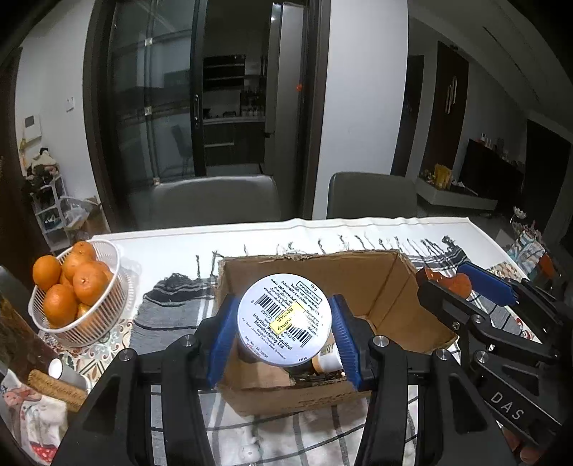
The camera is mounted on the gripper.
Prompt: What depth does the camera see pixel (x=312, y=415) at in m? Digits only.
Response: 0.22

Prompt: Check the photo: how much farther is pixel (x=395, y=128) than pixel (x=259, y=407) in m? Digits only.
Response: 1.07

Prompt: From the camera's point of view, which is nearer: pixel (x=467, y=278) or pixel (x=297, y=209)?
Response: pixel (x=467, y=278)

